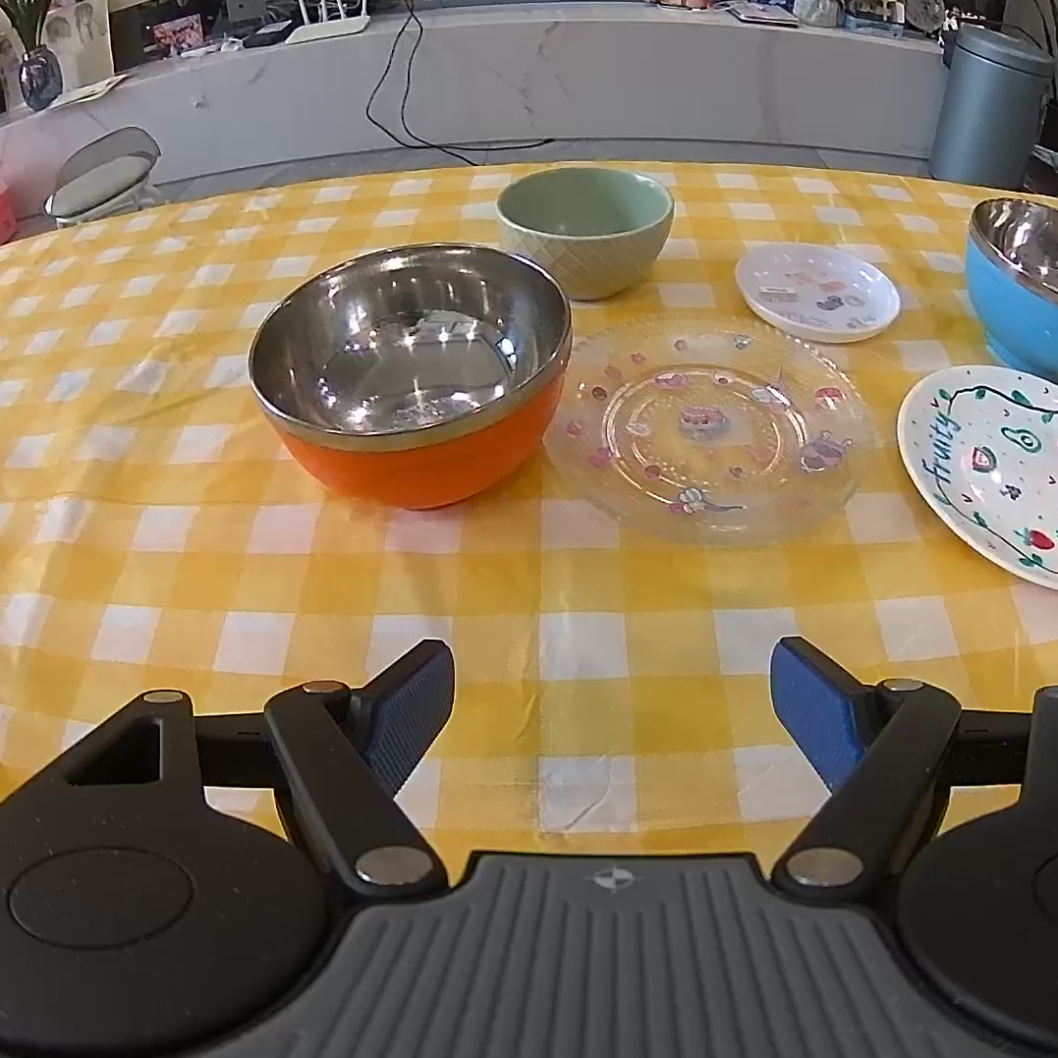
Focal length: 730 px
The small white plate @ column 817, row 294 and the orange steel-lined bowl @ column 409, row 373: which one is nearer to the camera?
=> The orange steel-lined bowl sits closer.
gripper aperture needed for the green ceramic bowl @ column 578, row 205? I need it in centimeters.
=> Around 8.9 centimeters across.
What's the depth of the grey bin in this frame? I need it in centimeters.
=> Roughly 130.0 centimeters.
